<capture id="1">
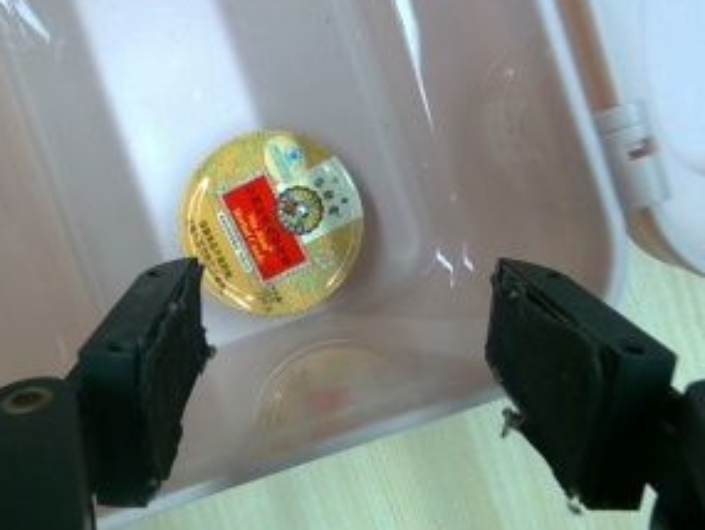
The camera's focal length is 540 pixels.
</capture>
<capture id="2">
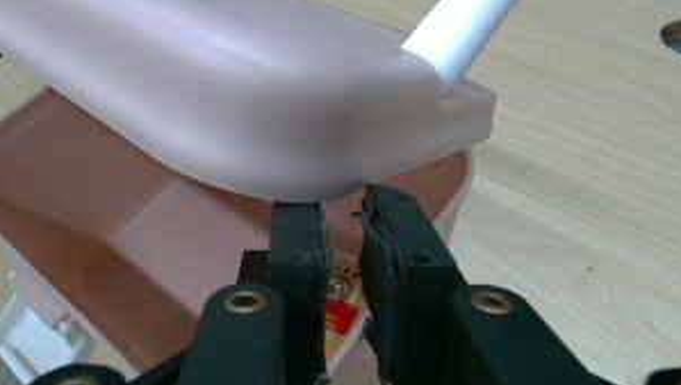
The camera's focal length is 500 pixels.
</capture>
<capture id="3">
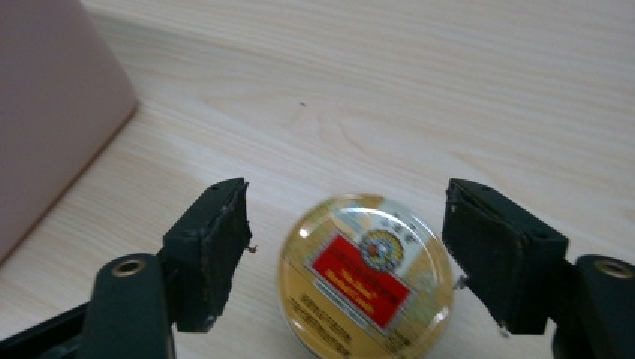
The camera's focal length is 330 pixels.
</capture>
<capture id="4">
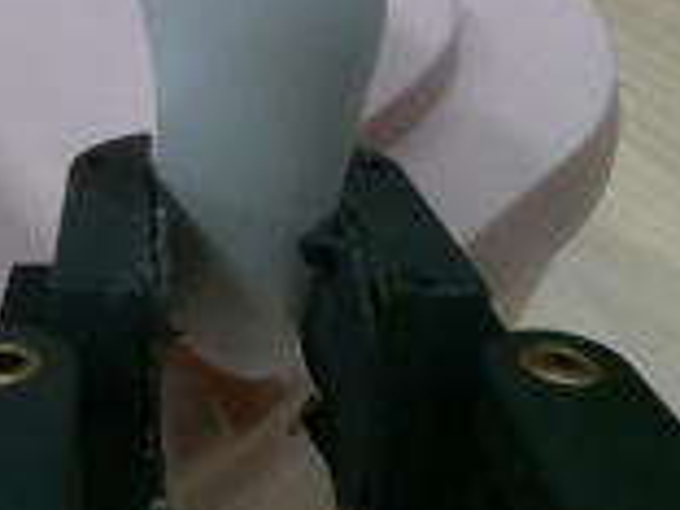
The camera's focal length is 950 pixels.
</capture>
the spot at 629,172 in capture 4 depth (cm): 30
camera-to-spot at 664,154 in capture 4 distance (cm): 31
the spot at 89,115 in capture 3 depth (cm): 17
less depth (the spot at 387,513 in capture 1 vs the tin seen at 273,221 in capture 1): tin seen at 273,221 in capture 1
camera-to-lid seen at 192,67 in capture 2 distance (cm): 8
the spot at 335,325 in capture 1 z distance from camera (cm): 22
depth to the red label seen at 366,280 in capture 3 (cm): 13
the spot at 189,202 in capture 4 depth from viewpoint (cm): 9
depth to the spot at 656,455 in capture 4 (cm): 7
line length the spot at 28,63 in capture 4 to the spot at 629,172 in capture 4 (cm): 22
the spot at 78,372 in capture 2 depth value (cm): 6
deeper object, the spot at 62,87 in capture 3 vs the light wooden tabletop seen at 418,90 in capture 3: light wooden tabletop seen at 418,90 in capture 3
